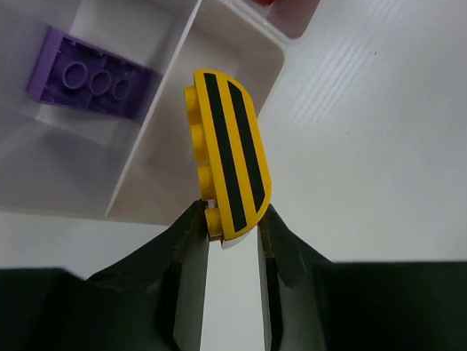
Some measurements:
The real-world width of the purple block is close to 30 mm.
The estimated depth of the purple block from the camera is 160 mm.
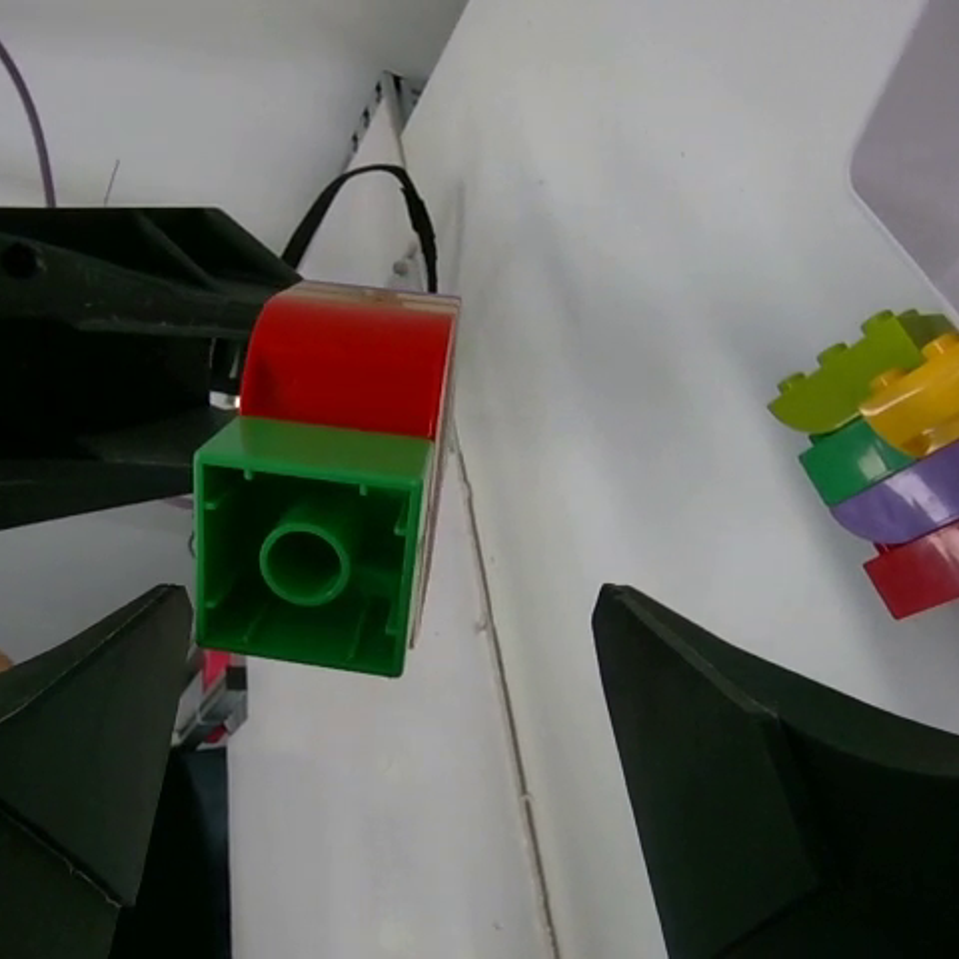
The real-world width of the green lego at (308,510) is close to 31 mm.
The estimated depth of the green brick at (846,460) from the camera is 239 mm.
